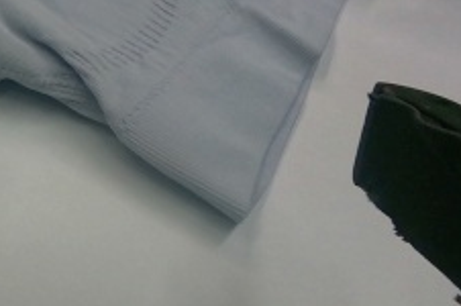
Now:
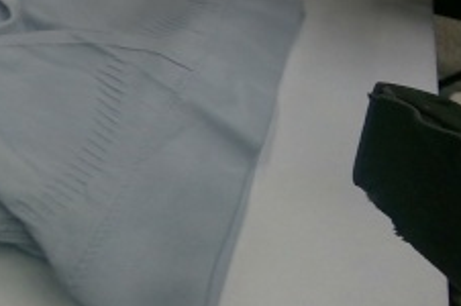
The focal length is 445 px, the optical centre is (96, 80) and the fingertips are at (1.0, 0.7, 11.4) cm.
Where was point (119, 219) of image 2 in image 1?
[173, 86]
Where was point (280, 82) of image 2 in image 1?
[338, 19]
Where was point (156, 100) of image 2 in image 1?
[213, 3]
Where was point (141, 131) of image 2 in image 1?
[198, 24]
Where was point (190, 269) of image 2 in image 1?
[244, 141]
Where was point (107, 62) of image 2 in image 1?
out of view
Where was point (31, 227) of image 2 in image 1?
[85, 75]
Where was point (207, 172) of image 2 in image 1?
[262, 69]
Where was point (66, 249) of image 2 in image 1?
[120, 99]
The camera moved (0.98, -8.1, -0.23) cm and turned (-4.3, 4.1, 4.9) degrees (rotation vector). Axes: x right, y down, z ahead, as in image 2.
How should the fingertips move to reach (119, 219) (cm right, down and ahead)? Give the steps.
Match in image 1: (173, 86)
Lens distortion: small
Corrected for the turn = (173, 86) rotated by (4.3, -4.1, -4.9) degrees = (140, 47)
Shift in y = 47 - 219 = -172 px
Pixels from centre = 47 - 80 = -33 px
Depth = (focal length * move down - pixels from centre * move ahead) / shift = (445 * (-8.1) - (-33) * (-0.23)) / (-172) = (-3604.5 - 7.59) / (-172) = -3612.09 / (-172) = 21.0 cm
Right of the camera = (x - centre x) * depth / focal length = (119 - 96) * 21.0 / 445 = 1.1 cm
Down from the camera = (y - centre y) * depth / focal length = (219 - 80) * 21.0 / 445 = 6.6 cm
From the fingertips = (right, down, depth) - fingertips = (1.1, 6.6, 21.0) - (1.0, 0.7, 11.4) = (0.1, 5.9, 9.6) cm
Between the fingers? no
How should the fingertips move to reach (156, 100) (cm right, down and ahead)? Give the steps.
Match in image 1: (213, 3)
Lens distortion: small
Corrected for the turn = (213, 3) rotated by (4.3, -4.1, -4.9) degrees = (173, -39)
Shift in y = -39 - 100 = -139 px
Pixels from centre = -39 - 80 = -119 px
Depth = (focal length * move down - pixels from centre * move ahead) / shift = (445 * (-8.1) - (-119) * (-0.23)) / (-139) = (-3604.5 - 27.37) / (-139) = -3631.87 / (-139) = 26.1 cm
Right of the camera = (x - centre x) * depth / focal length = (156 - 96) * 26.1 / 445 = 3.5 cm
Down from the camera = (y - centre y) * depth / focal length = (100 - 80) * 26.1 / 445 = 1.2 cm
From the fingertips = (right, down, depth) - fingertips = (3.5, 1.2, 26.1) - (1.0, 0.7, 11.4) = (2.5, 0.5, 14.7) cm
Between the fingers? no
